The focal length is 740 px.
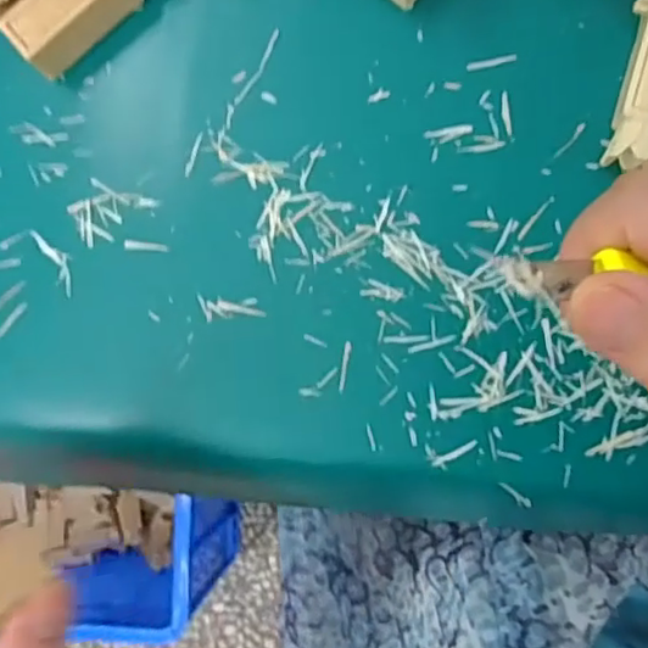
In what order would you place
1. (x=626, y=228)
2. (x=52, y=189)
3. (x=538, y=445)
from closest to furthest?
(x=626, y=228), (x=538, y=445), (x=52, y=189)

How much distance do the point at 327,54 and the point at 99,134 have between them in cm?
9.2

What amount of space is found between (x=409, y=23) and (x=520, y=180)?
7.3 cm

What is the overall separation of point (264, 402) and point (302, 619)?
0.663ft

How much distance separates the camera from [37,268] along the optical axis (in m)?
0.289

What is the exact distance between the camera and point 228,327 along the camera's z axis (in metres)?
0.277

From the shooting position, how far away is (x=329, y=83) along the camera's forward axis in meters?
0.272

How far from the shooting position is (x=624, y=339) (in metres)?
0.155

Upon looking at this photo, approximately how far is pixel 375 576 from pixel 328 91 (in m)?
0.270

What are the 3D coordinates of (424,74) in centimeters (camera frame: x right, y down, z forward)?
(3.8, -9.3, 26.6)

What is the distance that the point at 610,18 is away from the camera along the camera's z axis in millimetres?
253

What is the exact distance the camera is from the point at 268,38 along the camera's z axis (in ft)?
0.905

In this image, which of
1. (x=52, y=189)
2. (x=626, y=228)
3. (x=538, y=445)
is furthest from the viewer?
(x=52, y=189)

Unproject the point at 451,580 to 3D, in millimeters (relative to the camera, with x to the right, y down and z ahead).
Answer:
(63, 122, 370)

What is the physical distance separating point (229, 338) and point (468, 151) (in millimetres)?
111

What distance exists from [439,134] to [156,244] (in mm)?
112

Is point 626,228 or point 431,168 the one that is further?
point 431,168

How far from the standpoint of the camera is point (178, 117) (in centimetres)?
28.1

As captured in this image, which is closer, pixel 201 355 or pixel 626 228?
pixel 626 228

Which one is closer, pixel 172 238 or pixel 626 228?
pixel 626 228

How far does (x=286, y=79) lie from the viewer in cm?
27.5

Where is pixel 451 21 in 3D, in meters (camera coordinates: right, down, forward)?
(0.048, -0.114, 0.265)

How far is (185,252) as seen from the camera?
11.02 inches
